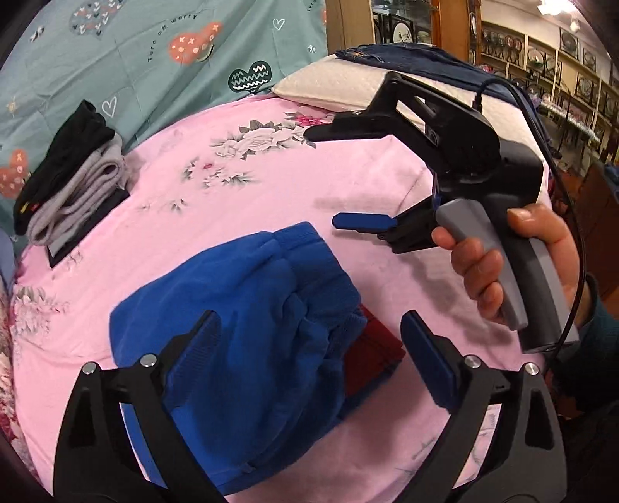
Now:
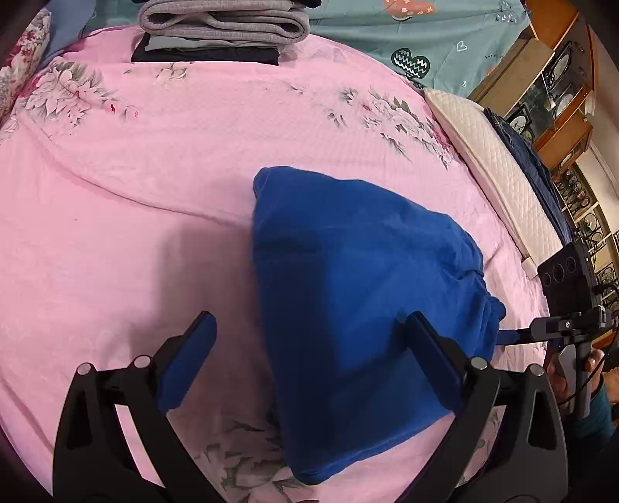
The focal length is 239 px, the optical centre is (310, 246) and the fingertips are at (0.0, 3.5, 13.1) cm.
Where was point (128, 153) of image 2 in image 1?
[75, 335]
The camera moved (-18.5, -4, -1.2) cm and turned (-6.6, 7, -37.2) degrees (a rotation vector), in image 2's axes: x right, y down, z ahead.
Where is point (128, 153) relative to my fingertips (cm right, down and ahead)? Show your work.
In image 1: (75, 335)
Lens distortion: too large to triangulate
Depth ≈ 15.8 cm
Right of the camera ≈ -16.6 cm
Down from the camera ≈ -8.5 cm
From the fingertips = (right, down, depth) − fingertips = (-16.6, -8.5, 15.8) − (0.0, 3.5, 13.1) = (-16.6, -12.0, 2.7) cm
If I closed now, would that point be between the fingertips? no
